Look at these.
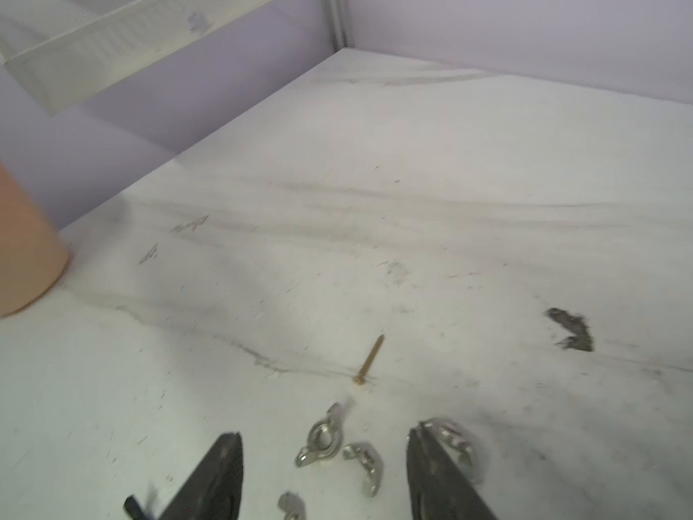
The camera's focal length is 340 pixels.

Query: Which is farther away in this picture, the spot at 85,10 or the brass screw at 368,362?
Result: That would be the spot at 85,10.
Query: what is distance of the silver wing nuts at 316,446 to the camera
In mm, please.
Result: The depth is 217 millimetres.
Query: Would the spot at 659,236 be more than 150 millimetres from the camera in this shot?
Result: Yes
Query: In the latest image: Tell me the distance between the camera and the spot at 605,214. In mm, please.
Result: That's 287 millimetres.
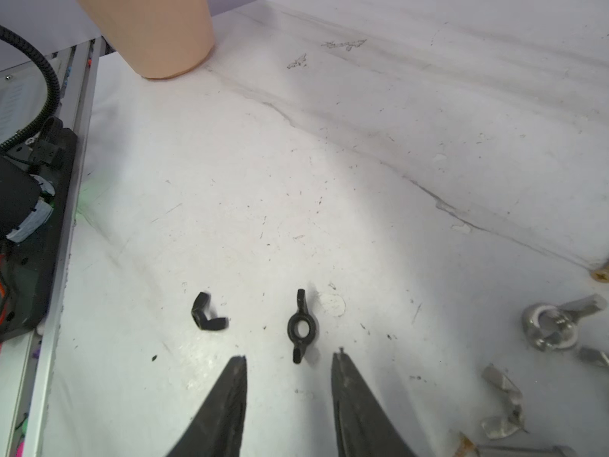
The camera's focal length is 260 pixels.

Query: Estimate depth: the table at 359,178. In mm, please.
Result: About 195 millimetres.
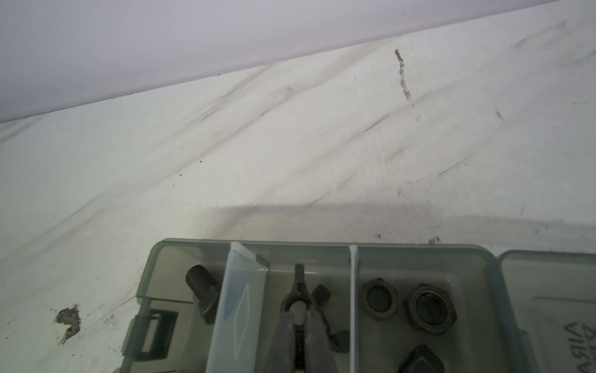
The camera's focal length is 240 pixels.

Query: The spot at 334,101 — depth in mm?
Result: Its depth is about 247 millimetres.
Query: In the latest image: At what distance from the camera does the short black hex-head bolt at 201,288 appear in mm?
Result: It's roughly 169 millimetres from the lens.
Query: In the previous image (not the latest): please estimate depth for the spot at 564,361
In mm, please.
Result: 134 millimetres or so.
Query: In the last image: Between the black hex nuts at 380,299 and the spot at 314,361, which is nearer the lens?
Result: The spot at 314,361 is the nearer one.
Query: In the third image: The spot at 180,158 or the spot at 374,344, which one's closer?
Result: It's the spot at 374,344.
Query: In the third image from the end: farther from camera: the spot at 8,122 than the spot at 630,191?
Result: Yes
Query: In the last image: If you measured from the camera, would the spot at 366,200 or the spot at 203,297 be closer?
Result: the spot at 203,297
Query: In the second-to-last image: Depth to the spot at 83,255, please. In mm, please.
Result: Roughly 186 millimetres from the viewpoint.
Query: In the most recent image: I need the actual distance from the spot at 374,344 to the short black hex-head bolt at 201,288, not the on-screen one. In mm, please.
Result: I'd say 118 millimetres.
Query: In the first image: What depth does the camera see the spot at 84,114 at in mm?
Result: Estimated at 452 millimetres.
